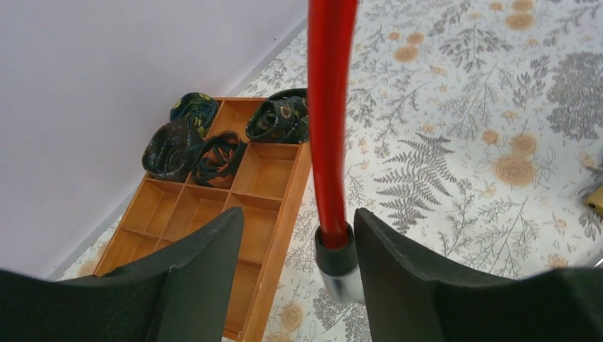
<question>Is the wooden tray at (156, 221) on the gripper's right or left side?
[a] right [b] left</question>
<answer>[b] left</answer>
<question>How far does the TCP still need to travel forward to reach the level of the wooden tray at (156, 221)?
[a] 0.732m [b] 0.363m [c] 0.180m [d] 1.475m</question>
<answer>[c] 0.180m</answer>
